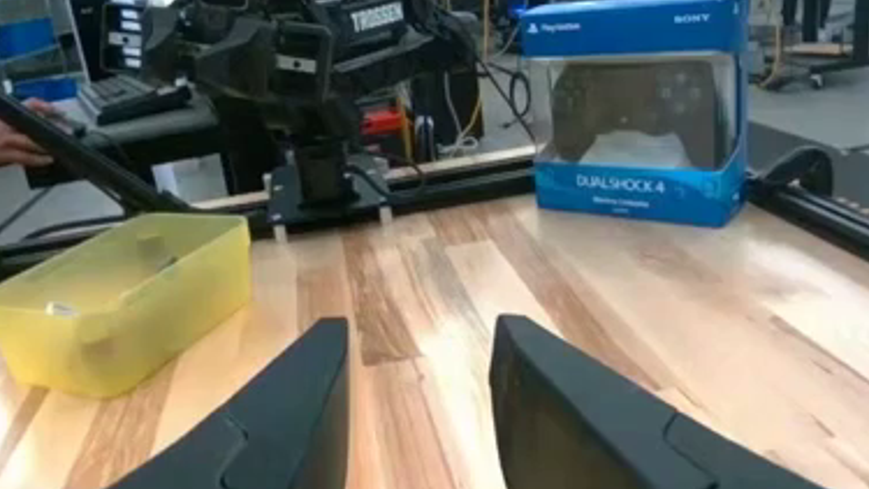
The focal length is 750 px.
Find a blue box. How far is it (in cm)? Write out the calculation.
Pixel: (633, 103)
Edges: (550, 106), (747, 106)
Apparent span = 747 - 550 = 197 px
True span: about 15.9 cm
Depth = focal length * true span / apparent span = 750 * 15.9 / 197 = 60.5 cm
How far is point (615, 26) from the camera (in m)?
0.61
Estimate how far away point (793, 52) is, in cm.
429.5
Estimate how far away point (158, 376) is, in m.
0.51
